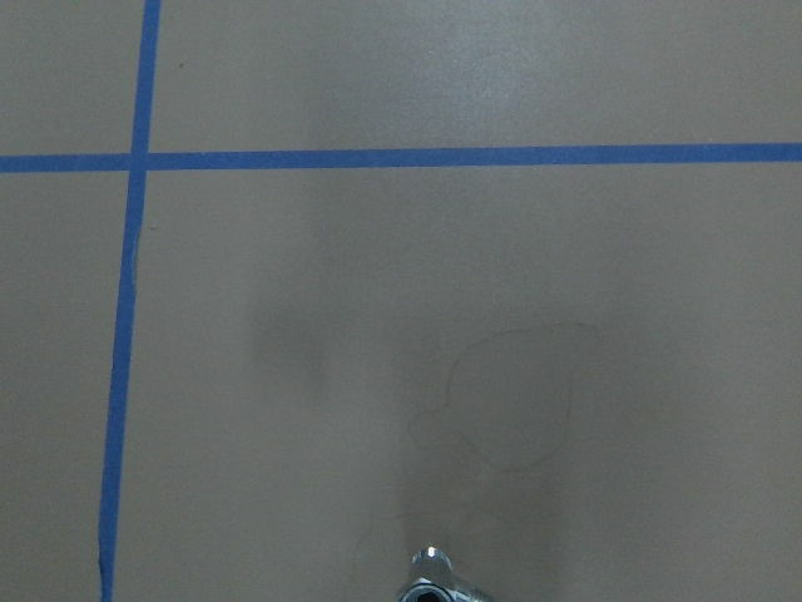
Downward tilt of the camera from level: 82 deg
